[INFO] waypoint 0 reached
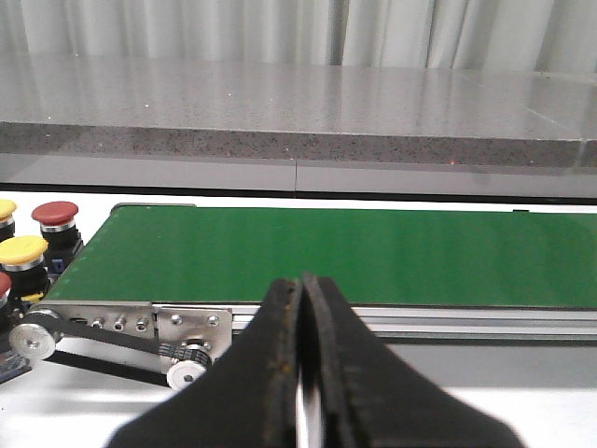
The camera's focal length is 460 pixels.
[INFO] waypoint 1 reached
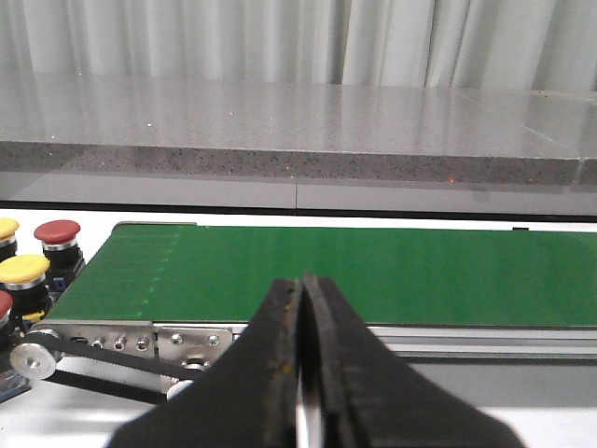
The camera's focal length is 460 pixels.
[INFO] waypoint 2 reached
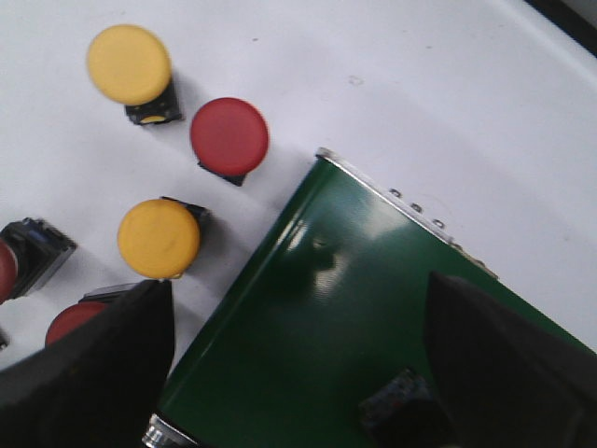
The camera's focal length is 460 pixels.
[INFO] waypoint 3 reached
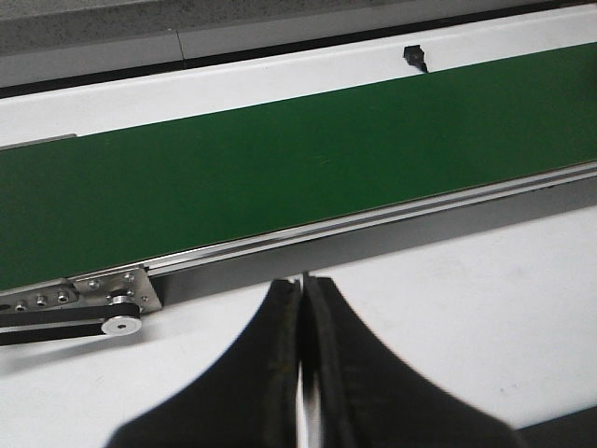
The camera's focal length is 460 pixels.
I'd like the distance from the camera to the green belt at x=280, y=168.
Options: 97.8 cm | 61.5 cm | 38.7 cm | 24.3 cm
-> 38.7 cm
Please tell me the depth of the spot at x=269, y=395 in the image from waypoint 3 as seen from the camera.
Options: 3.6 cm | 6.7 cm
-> 6.7 cm
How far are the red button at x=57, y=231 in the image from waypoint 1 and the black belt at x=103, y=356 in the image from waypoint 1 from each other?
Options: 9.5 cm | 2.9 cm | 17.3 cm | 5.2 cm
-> 17.3 cm
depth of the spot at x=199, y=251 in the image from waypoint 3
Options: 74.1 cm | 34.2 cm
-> 34.2 cm
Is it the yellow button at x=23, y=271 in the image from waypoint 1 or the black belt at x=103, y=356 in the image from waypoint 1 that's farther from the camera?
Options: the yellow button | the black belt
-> the yellow button
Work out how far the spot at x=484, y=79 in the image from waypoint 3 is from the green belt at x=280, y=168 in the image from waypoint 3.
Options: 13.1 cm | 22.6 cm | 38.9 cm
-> 22.6 cm
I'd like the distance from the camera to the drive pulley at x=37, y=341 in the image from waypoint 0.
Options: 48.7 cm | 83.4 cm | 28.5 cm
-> 28.5 cm
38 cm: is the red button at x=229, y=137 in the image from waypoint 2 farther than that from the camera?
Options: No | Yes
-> No
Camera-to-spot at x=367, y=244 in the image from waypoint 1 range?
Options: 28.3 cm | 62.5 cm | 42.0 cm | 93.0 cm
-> 42.0 cm
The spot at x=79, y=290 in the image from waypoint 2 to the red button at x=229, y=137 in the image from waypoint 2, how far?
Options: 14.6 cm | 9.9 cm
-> 14.6 cm
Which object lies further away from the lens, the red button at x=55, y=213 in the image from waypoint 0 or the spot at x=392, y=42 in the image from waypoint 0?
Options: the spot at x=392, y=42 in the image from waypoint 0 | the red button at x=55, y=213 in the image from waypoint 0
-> the spot at x=392, y=42 in the image from waypoint 0
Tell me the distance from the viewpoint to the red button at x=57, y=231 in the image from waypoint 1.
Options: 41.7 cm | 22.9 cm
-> 41.7 cm
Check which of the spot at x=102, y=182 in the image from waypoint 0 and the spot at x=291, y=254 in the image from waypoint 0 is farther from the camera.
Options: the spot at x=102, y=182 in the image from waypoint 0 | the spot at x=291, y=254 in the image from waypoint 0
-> the spot at x=102, y=182 in the image from waypoint 0
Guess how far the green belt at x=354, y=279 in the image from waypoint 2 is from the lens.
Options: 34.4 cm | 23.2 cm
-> 23.2 cm
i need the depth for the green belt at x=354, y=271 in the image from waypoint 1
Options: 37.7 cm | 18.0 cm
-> 37.7 cm
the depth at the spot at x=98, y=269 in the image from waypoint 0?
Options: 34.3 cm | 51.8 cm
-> 34.3 cm
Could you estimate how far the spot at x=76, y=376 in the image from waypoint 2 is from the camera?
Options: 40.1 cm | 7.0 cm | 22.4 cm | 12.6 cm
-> 7.0 cm
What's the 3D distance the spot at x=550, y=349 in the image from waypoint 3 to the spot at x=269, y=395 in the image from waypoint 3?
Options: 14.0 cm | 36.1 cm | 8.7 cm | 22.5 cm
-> 36.1 cm
